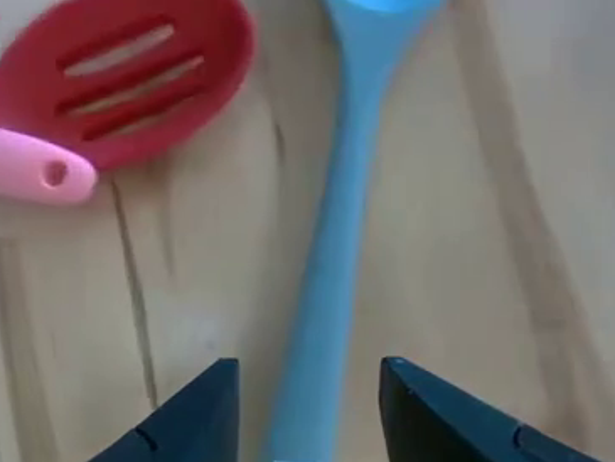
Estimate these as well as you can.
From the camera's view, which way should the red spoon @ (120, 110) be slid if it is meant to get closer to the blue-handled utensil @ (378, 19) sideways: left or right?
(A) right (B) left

(A) right

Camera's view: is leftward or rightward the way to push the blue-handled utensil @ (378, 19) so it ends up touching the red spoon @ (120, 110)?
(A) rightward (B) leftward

(B) leftward

